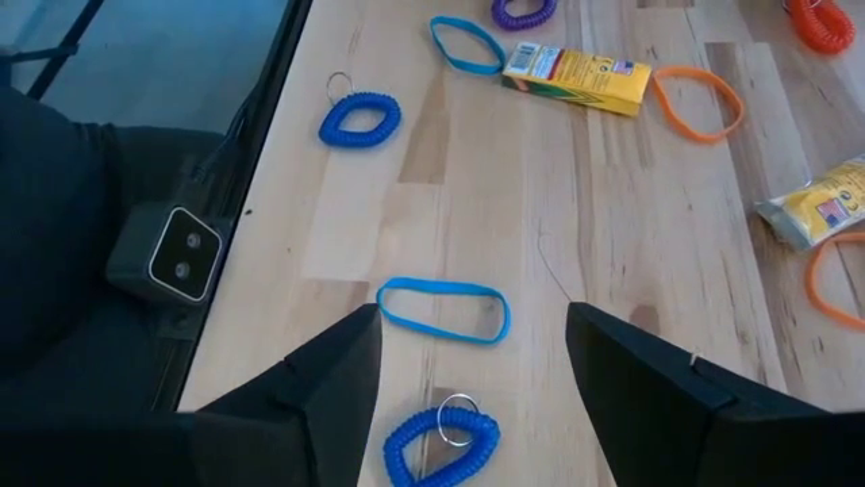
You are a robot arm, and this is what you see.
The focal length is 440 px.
[request] With the blue coil seen at x=338, y=137 as the goal, is the required motion of the purple coil seen at x=511, y=22 to the left or to the right in the image?
[reply] Left.
[request] Assuming the yellow packet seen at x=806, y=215 does not move, does the gripper need to slide leftward to line up with it?
[reply] Nope.
[request] In the image, does the purple coil seen at x=511, y=22 appear up or down from the yellow packet?
[reply] Up.
[request] Destination is the yellow packet. Moving the purple coil seen at x=511, y=22 there: closer to the camera or farther from the camera?
[reply] Closer.
[request] From the blue coil seen at x=338, y=137, is the purple coil seen at x=511, y=22 down or up in the frame?
[reply] Up.
